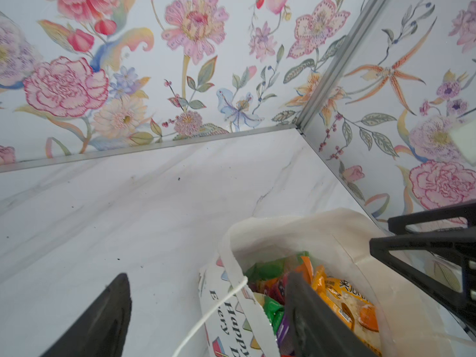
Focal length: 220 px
- What depth does the camera see the snacks at <339, 302> at in centimetres?
- 24.9 cm.
- Determine the lateral and vertical displacement of the end effector required to align it with the snacks at <339, 302> in the end effector's frame. [centimetres]
- Right: 15.1 cm, down: 15.9 cm.
